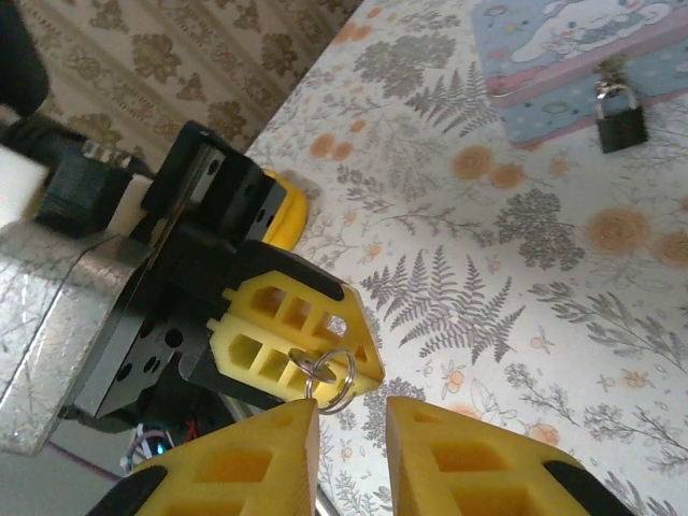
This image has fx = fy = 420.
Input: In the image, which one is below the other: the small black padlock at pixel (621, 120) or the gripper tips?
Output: The gripper tips appear below the small black padlock at pixel (621, 120) in the image.
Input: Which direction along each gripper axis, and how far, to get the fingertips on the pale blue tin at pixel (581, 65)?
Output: It's 17.6 centimetres right, 7.1 centimetres up and 27.1 centimetres forward in the gripper's frame.
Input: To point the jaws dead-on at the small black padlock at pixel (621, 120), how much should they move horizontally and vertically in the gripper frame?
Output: Go 21.7 centimetres right and 3.1 centimetres up.
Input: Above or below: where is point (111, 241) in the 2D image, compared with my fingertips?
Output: In the 2D image, point (111, 241) is above the fingertips.
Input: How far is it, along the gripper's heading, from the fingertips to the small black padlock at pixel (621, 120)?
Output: Estimated 26.9 centimetres.
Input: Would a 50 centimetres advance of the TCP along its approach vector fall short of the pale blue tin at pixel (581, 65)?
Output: no
